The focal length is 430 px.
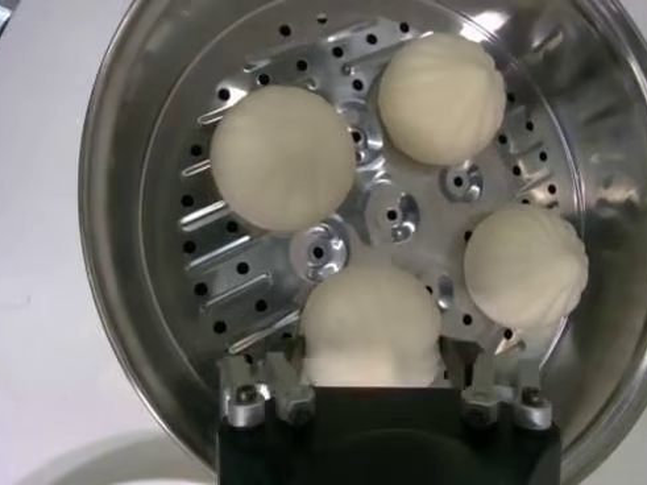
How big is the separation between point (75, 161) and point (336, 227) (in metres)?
0.245

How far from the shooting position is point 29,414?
345 mm

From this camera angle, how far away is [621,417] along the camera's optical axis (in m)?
0.207

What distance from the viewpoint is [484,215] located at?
0.277 meters

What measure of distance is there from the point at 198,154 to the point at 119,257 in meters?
0.085

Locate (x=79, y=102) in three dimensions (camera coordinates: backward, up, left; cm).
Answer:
(-36.9, 11.6, 20.0)

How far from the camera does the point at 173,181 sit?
0.771 ft

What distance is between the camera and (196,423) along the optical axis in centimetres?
20.7

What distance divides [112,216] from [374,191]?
0.472ft

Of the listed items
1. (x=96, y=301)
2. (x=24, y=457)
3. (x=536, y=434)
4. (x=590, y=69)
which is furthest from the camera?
(x=24, y=457)

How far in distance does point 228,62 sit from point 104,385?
27.1 cm

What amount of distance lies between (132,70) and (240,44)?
0.088 metres

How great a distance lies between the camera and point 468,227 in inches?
10.78

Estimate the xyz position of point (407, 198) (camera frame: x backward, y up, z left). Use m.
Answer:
(-0.266, 0.027, -0.053)

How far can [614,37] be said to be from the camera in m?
0.229

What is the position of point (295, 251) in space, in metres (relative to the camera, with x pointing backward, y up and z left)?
(-0.249, -0.005, 0.015)

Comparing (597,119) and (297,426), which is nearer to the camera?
(297,426)

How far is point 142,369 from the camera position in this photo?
0.557 ft

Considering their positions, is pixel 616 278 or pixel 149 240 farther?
pixel 616 278

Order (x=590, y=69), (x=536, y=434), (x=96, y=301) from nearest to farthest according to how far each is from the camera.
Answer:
(x=536, y=434) < (x=96, y=301) < (x=590, y=69)

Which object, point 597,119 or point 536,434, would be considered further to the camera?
point 597,119

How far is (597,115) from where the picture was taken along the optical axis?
0.259m

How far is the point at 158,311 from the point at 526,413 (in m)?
0.166
